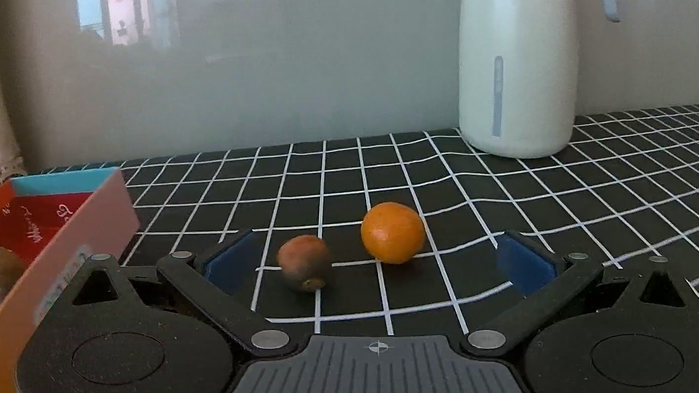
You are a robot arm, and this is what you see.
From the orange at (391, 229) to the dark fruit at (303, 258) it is 2 inches.
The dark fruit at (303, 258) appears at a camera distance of 8 inches.
